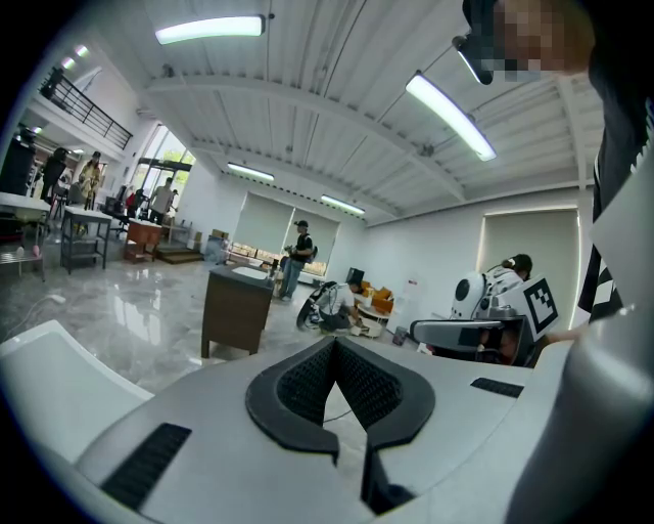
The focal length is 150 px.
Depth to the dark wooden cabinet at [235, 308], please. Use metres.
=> I'd estimate 1.0 m.
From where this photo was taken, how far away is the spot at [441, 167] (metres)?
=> Roughly 1.9 m from the viewpoint.
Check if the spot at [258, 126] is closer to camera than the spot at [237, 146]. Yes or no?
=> Yes.
